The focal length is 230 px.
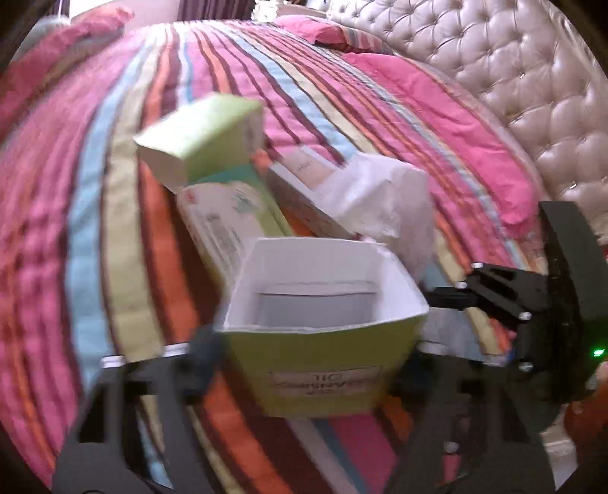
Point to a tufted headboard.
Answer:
[494, 76]

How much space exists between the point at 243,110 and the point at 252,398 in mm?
197

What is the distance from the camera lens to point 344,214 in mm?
118

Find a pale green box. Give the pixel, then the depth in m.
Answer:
(205, 137), 0.130 m

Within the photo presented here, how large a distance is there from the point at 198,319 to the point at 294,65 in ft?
1.626

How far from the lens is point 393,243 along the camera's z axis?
0.121 meters

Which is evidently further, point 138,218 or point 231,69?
point 231,69

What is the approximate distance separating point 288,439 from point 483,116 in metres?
0.725

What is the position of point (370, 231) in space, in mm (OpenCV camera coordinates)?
(35, -8, 119)

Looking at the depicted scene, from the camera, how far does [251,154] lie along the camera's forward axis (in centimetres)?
17.7

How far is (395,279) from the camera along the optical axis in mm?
80

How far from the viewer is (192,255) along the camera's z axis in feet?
0.465

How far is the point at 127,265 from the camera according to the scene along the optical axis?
123 mm

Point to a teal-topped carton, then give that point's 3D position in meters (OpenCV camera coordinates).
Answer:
[224, 217], at (-0.048, -0.018, 0.135)

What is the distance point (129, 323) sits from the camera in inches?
4.22

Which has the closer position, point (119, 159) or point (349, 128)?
point (119, 159)

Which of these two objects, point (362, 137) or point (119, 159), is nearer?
point (119, 159)

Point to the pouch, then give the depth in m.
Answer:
(384, 201), 0.118 m

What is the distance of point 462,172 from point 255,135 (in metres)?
0.389

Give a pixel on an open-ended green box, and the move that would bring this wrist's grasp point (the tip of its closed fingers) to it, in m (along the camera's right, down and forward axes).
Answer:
(327, 357), offset (0.007, -0.002, -0.066)

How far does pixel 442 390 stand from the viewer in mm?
53

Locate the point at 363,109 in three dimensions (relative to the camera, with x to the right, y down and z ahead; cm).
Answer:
(10.2, -23.7, 34.2)
